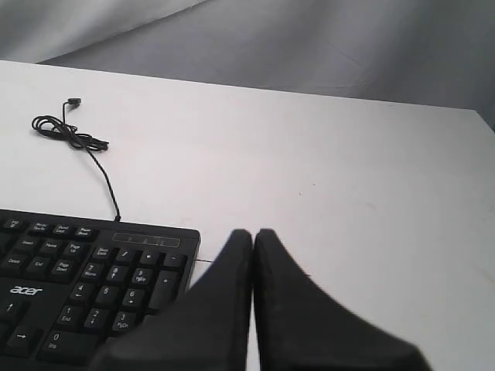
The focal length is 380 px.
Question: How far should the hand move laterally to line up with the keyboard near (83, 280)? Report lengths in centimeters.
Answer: left: 12.3 centimeters

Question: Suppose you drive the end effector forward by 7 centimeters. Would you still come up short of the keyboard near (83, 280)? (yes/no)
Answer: yes

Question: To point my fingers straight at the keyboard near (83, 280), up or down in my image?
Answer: down

